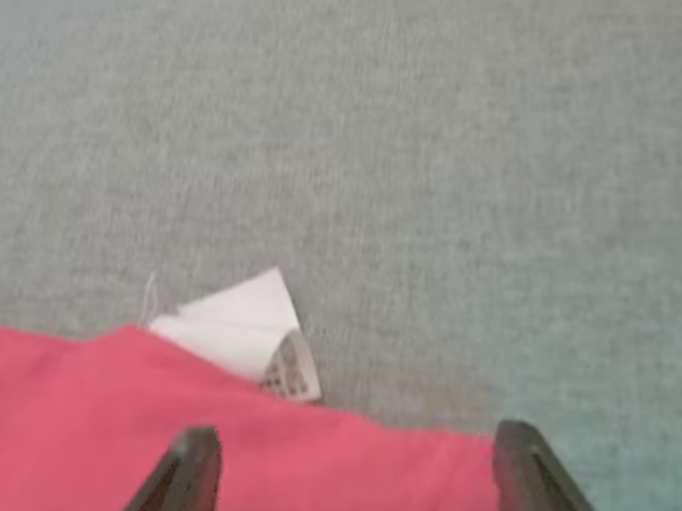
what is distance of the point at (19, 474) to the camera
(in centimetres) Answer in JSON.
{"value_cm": 13.7}
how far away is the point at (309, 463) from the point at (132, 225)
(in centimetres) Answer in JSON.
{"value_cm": 8.4}
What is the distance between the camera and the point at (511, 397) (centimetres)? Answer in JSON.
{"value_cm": 13.0}
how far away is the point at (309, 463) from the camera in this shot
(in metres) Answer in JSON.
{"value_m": 0.123}
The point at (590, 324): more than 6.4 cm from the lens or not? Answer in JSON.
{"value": true}
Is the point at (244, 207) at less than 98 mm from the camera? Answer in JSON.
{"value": false}
